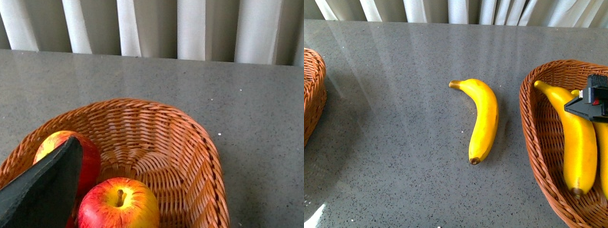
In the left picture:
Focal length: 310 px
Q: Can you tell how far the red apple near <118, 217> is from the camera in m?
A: 0.256 meters.
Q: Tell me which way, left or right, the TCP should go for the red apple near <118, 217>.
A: Left.
